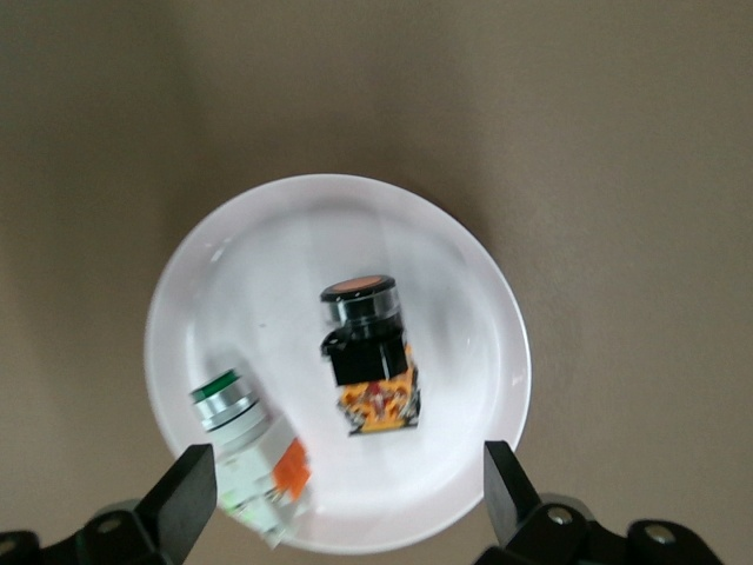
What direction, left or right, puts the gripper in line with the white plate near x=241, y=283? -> left
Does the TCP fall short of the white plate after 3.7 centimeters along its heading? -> Yes.
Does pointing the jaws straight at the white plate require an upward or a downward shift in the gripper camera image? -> up
